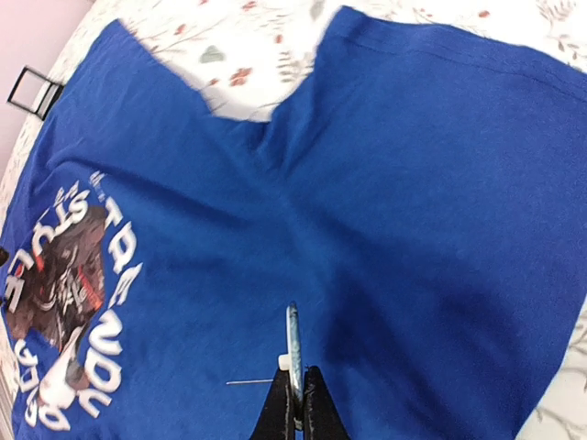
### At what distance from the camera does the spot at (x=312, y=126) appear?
15.4 centimetres

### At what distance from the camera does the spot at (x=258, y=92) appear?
18.0 centimetres

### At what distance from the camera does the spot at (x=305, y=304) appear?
13.2 centimetres

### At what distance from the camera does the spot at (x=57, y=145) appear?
30.8 centimetres

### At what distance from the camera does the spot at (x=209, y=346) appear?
14.6 centimetres

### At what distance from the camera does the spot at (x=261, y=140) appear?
16.5 centimetres

